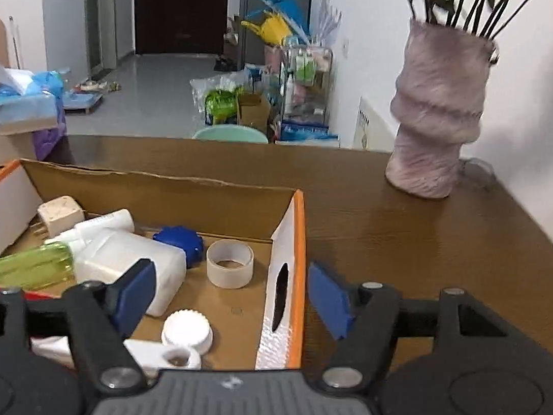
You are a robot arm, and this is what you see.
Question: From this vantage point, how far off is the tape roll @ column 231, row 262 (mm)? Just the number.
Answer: 355

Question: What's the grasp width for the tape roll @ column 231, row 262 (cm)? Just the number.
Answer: 4.3

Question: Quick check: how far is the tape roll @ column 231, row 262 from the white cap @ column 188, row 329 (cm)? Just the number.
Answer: 9.2

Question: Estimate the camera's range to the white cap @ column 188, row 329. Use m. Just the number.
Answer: 0.278

